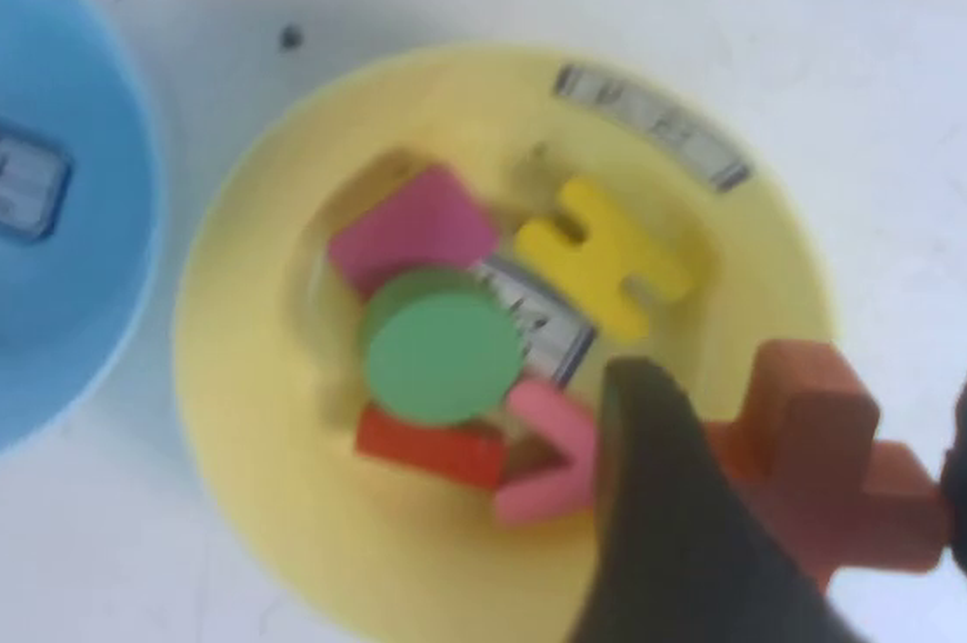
Let me know the depth of the green disc at pixel (444, 348).
Answer:
0.213 m, roughly.
What distance is the yellow bowl at pixel (397, 550) from the camera at?
Answer:
0.221 m or so.
I'd like to know the width of the green disc at pixel (444, 348).
Answer:
It's about 0.031 m across.
